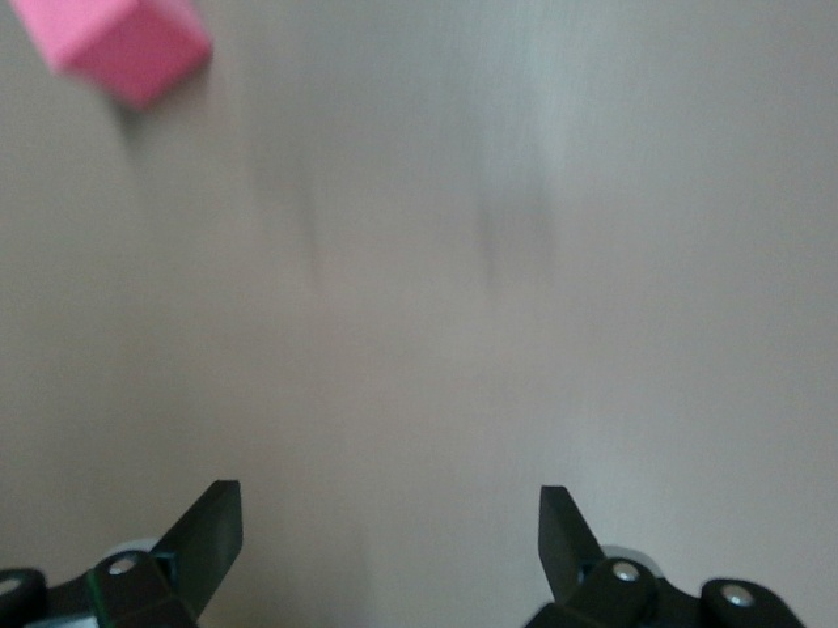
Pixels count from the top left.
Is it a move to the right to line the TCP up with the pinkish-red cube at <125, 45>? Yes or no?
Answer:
no
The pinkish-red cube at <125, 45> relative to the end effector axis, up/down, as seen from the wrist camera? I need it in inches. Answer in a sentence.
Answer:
Measured in the wrist cam image, the pinkish-red cube at <125, 45>'s vertical distance from the end effector's aim line is 7.5 inches up.
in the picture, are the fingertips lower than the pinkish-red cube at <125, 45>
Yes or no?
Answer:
Yes.
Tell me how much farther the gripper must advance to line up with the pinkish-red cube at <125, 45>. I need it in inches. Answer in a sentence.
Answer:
Along the gripper's pointing direction, the pinkish-red cube at <125, 45> lies ahead of the fingertips by 4.1 inches.
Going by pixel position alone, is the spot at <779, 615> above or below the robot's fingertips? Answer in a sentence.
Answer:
The spot at <779, 615> appears below the robot's fingertips in the image.
